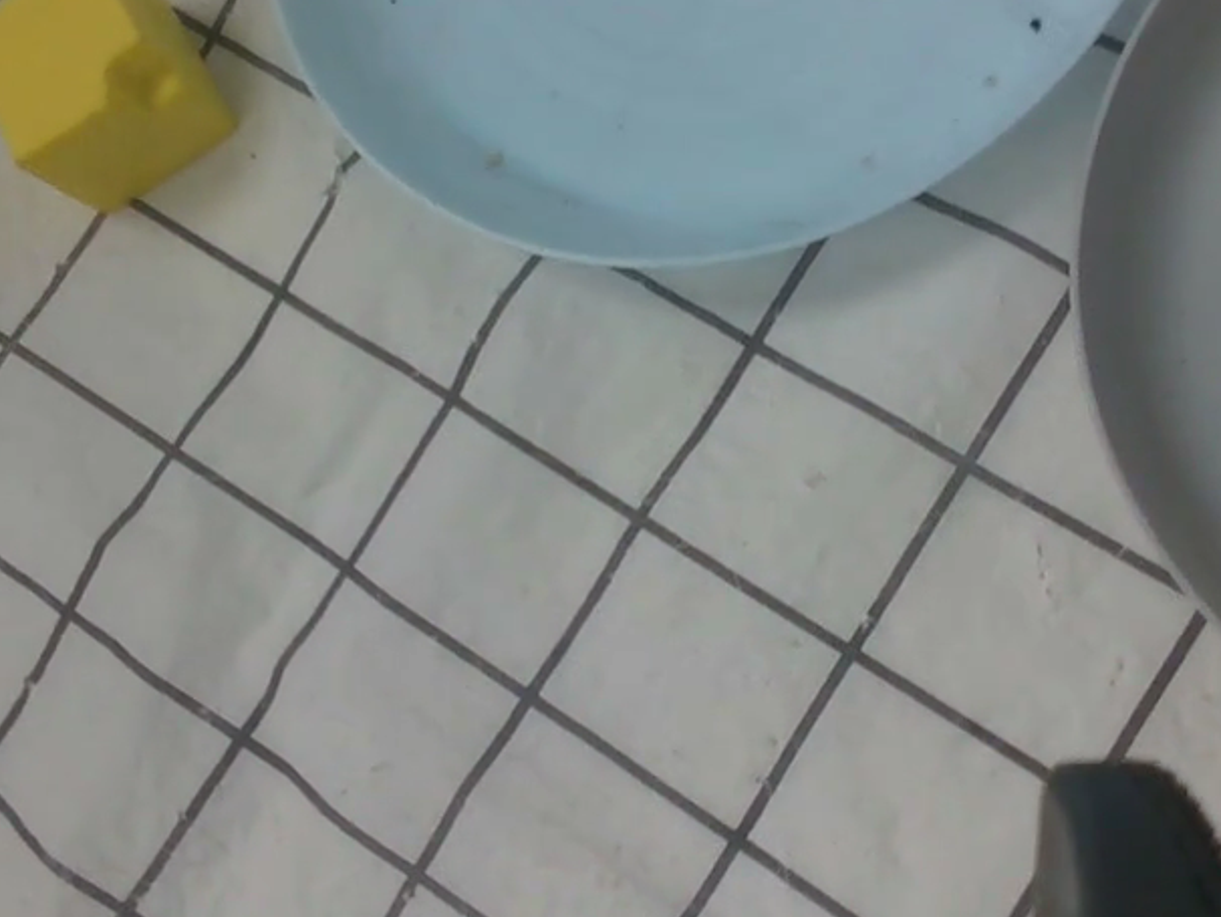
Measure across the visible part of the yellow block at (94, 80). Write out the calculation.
True size ≈ 4.4 cm
Opposite edges: (6, 138), (180, 25)
Size in pixels = √((180 − 6)² + (138 − 25)²) = 207 px
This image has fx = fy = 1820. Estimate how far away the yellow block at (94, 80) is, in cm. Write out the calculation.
Distance = focal length × true size ÷ size in pixels = 1820 × 4.4 ÷ 207 = 38.7 cm
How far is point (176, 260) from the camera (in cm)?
39.6
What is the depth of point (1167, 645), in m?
0.317
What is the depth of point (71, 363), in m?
0.399
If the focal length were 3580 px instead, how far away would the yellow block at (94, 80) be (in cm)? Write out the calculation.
Distance = focal length × true size ÷ size in pixels = 3580 × 4.4 ÷ 207 = 76.1 cm
